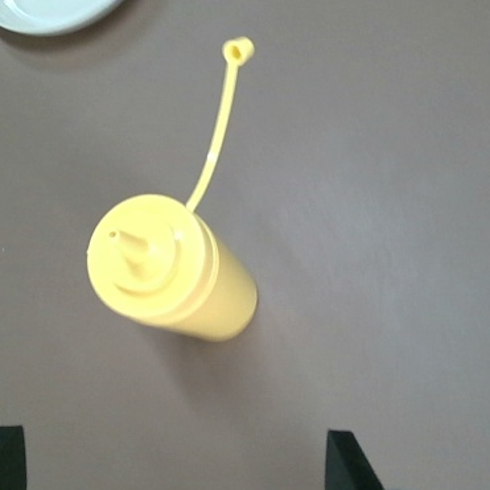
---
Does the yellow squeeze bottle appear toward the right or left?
left
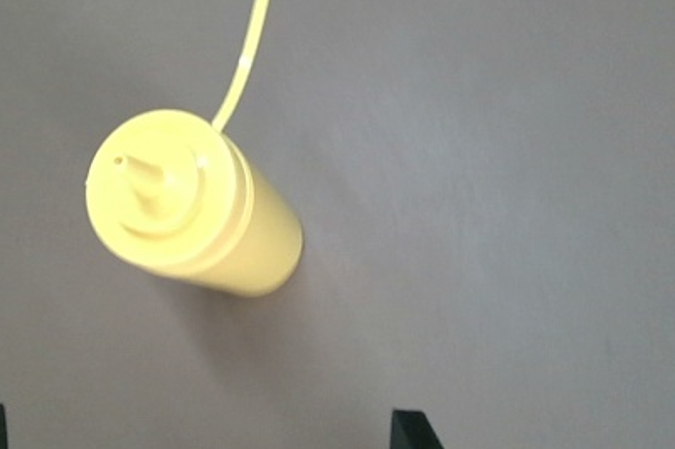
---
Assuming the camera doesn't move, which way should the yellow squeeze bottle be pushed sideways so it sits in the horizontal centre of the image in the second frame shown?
right
